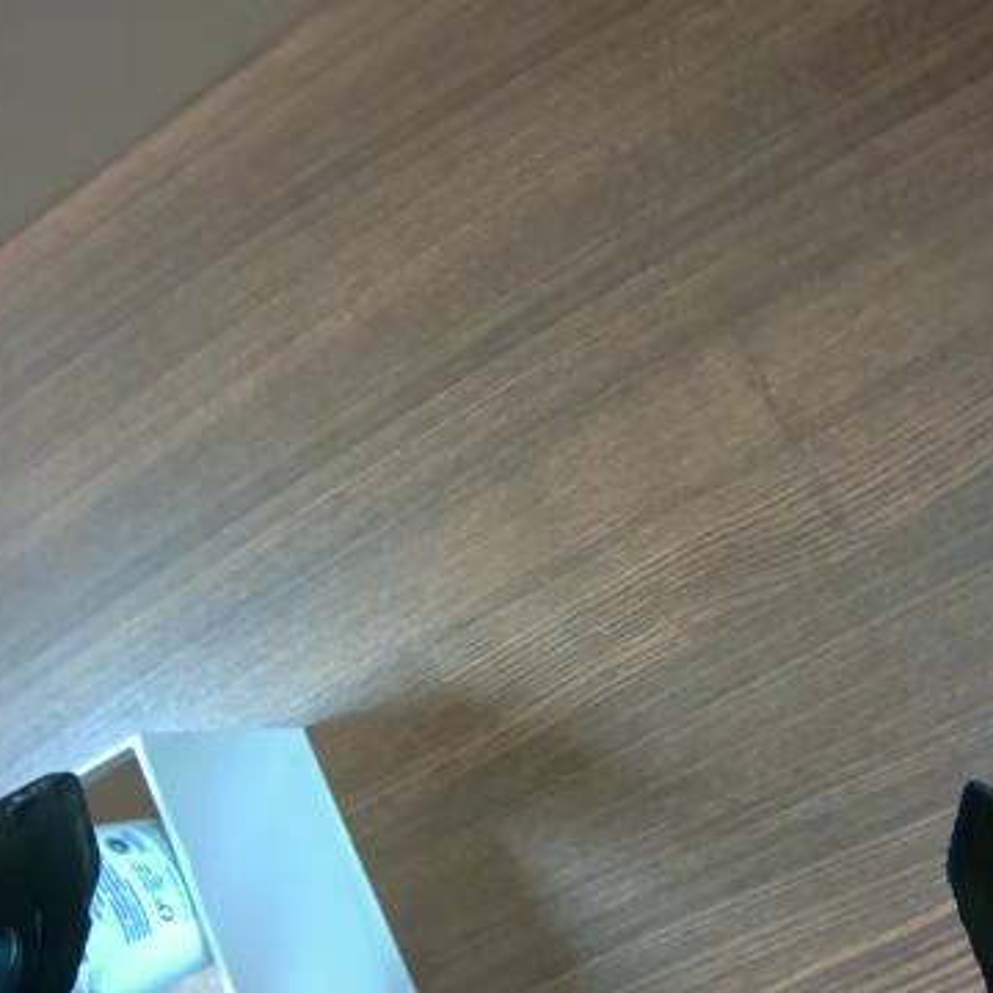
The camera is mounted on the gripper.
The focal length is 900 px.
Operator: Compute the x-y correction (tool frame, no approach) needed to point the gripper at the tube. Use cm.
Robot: 11.6 to the left, 15.6 down
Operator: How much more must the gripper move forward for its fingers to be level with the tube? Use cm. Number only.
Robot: 10.6
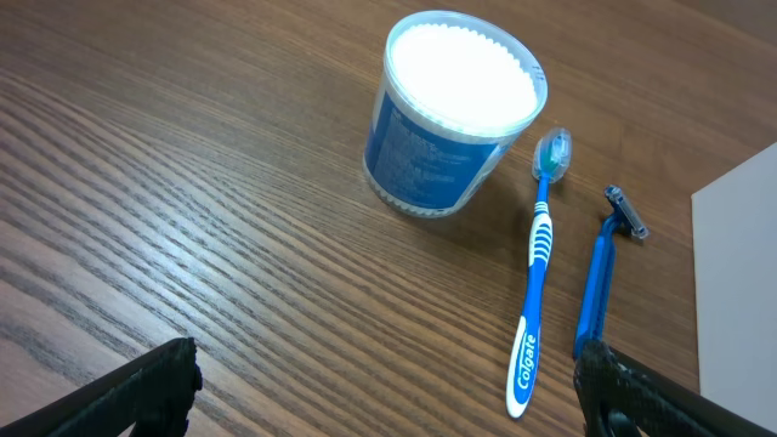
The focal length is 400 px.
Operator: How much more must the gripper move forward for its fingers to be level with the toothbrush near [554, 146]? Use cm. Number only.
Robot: 18.9
